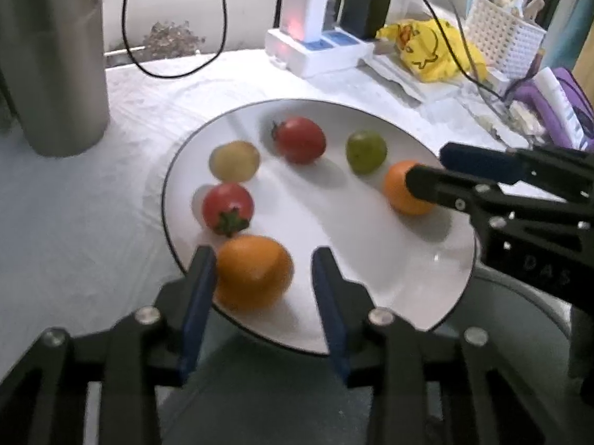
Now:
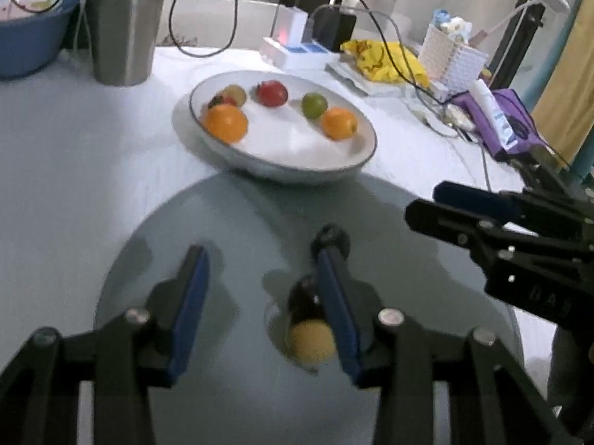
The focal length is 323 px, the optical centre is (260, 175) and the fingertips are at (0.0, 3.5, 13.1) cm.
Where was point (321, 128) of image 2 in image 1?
[382, 194]
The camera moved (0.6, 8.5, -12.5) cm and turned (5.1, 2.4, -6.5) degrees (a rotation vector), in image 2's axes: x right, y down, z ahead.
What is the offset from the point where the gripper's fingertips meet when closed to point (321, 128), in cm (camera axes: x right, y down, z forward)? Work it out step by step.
Match in image 1: (382, 194)
Lens distortion: small
Corrected for the turn = (382, 194) rotated by (-5.1, -2.4, 6.5) degrees = (364, 235)
Parallax in y = 235 − 128 = 107 px
Pixels from centre = 235 − 175 = 60 px
Depth = (focal length × move down − pixels from centre × move ahead) / parallax = (323 × 8.5 − 60 × (-12.5)) / 107 = (2745.5 − (-750)) / 107 = 3495.5 / 107 = 32.7 cm
Right of the camera = (x − centre x) × depth / focal length = (321 − 260) × 32.7 / 323 = 6.2 cm
Down from the camera = (y − centre y) × depth / focal length = (128 − 175) × 32.7 / 323 = -4.8 cm
From the fingertips = (right, down, depth) − fingertips = (6.2, -4.8, 32.7) − (0.0, 3.5, 13.1) = (6.2, -8.3, 19.6) cm
Between the fingers? no
